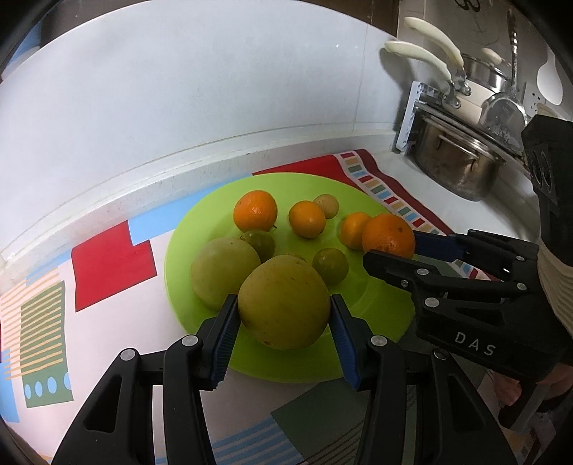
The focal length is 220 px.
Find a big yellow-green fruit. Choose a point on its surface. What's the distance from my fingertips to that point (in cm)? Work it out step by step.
Where the fingertips would meet: pixel (283, 299), depth ≈ 13.1 cm
Big yellow-green fruit: pixel (283, 299), depth ≈ 9.6 cm
Forward = object depth - fingertip depth = 9.6 - 13.1 = -3.5 cm
Right of the fingertips ≈ 0.0 cm
Down from the fingertips ≈ -0.9 cm
Distance = √(forward² + right² + down²) = √((-3.5)² + 0.0² + (-0.9)²) = 3.6 cm
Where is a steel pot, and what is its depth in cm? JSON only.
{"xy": [454, 158], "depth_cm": 27.5}
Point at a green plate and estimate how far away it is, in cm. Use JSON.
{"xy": [386, 307], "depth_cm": 14.8}
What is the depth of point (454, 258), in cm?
12.6
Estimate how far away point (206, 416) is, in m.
0.102
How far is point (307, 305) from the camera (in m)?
0.098
